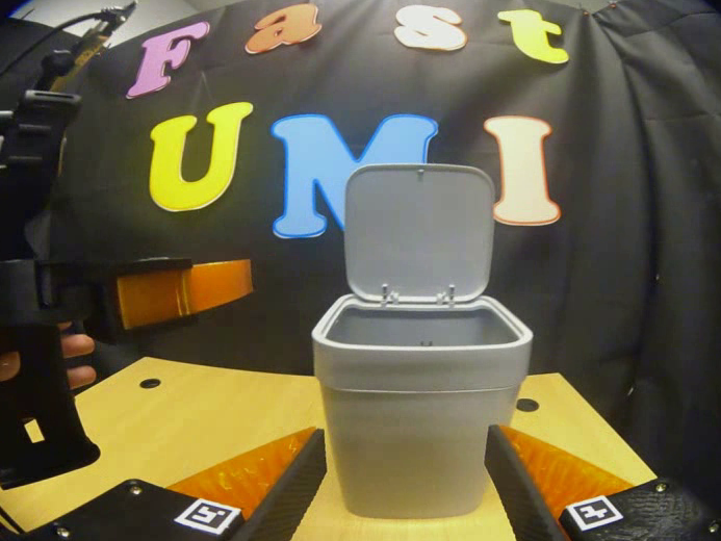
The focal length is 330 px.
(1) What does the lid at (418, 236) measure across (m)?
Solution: 0.195m
